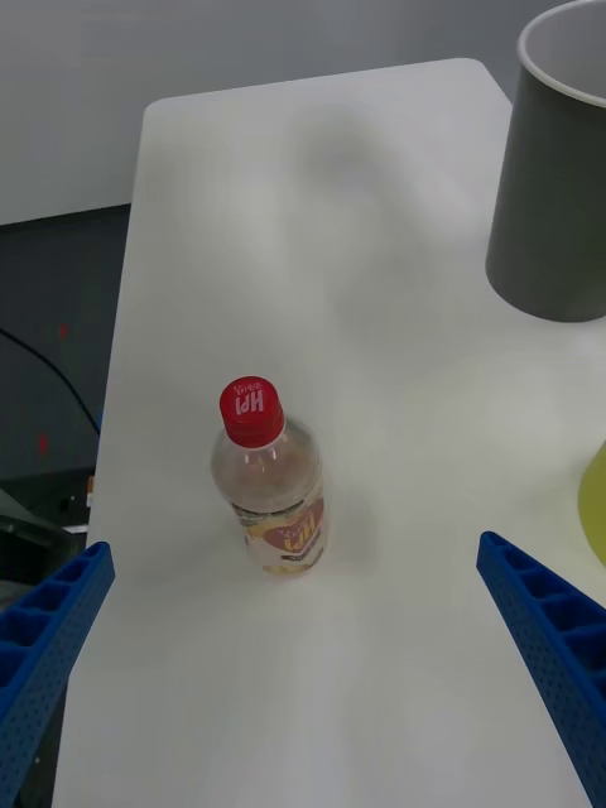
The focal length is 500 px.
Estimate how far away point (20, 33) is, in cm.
146.1
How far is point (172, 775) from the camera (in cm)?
33.0
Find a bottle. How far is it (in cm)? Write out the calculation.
Location: (278, 493)
Opposite edges: (225, 498), (319, 451)
Size in the image = sqrt((319 - 225)^2 + (498 - 451)^2) = 105 px
Real size ≈ 6.1 cm
Depth = focal length * real size / size in the image = 500 * 6.1 / 105 = 29.0 cm
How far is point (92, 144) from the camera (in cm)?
173.8
